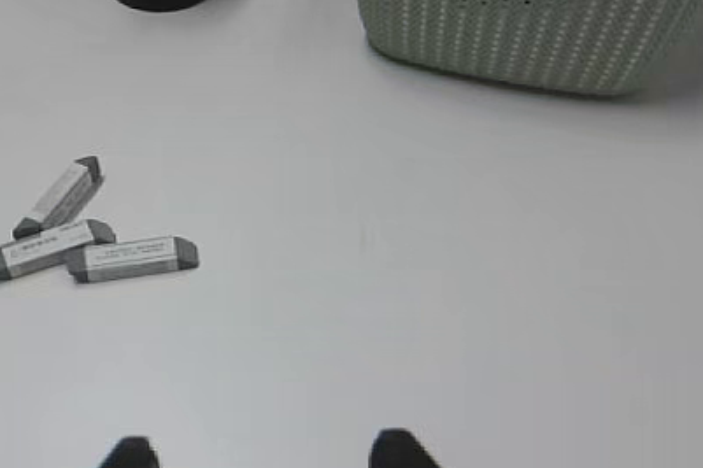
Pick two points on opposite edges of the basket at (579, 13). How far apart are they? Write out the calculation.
Real span ≈ 16.8 cm
Edges: (362, 14), (693, 14)
Span in the image = 693 - 362 = 331 px
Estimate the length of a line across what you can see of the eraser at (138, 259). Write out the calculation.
Real span ≈ 6.0 cm
Edges: (67, 267), (196, 253)
Span in the image = √((196 - 67)² + (267 - 253)²) = 130 px
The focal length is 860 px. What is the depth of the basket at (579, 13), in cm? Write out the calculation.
Distance = focal length · real span / span in the image = 860 · 16.8 / 331 = 43.6 cm
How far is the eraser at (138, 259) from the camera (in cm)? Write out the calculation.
Distance = focal length · real span / span in the image = 860 · 6.0 / 130 = 39.7 cm
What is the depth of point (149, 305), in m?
0.39
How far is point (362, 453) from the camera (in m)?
0.35
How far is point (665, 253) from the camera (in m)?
0.41
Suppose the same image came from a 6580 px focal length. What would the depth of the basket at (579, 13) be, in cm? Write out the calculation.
Distance = focal length · real span / span in the image = 6580 · 16.8 / 331 = 334.0 cm
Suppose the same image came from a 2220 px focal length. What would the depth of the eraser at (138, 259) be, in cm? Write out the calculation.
Distance = focal length · real span / span in the image = 2220 · 6.0 / 130 = 102.5 cm
